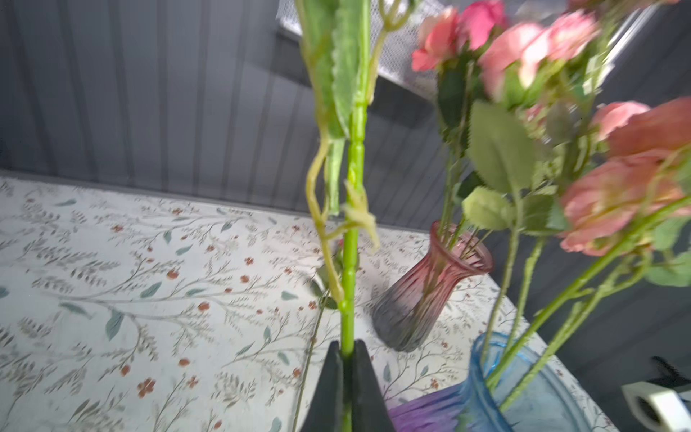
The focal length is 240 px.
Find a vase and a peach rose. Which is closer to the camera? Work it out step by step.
Vase: at (409, 308), depth ~ 39.0 cm
Peach rose: at (613, 116), depth ~ 31.9 cm
Depths: 31.9 < 39.0
Closer: peach rose
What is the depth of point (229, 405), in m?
0.290
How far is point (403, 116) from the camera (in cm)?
58.1
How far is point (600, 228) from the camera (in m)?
0.175
